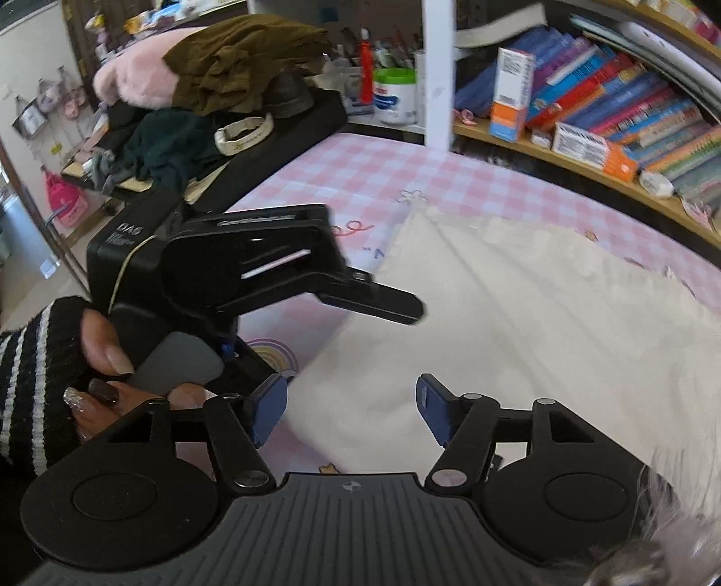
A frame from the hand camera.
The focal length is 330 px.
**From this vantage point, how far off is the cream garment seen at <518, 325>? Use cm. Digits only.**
27.6

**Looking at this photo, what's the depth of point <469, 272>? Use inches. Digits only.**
12.3

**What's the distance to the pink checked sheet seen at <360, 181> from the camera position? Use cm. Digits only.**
44.1

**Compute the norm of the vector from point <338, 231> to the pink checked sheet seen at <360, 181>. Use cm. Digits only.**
11.2

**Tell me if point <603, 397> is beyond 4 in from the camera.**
Yes

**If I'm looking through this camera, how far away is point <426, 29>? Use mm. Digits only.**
362

